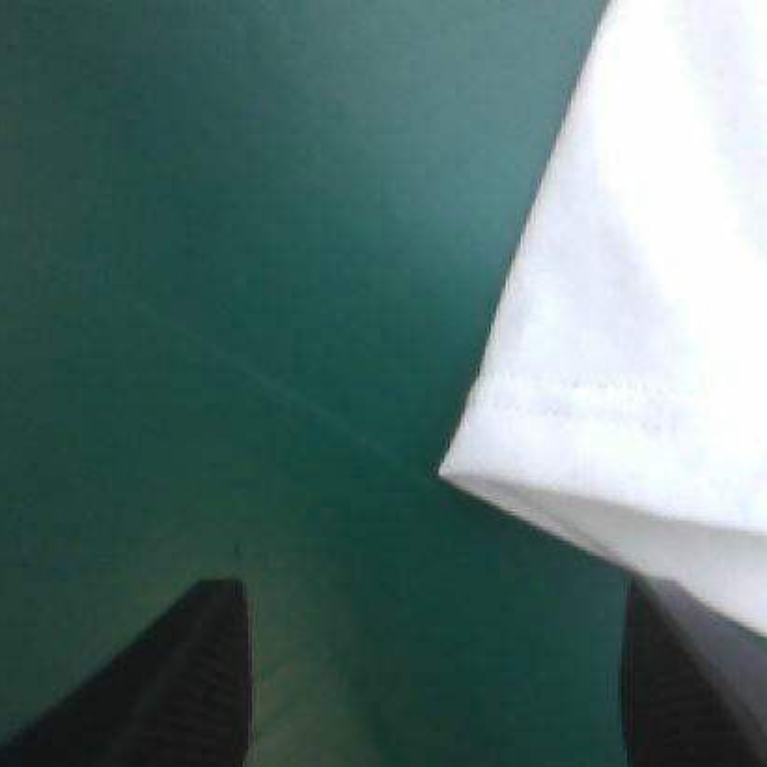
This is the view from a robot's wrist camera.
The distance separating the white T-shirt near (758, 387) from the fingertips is 3.6 inches.
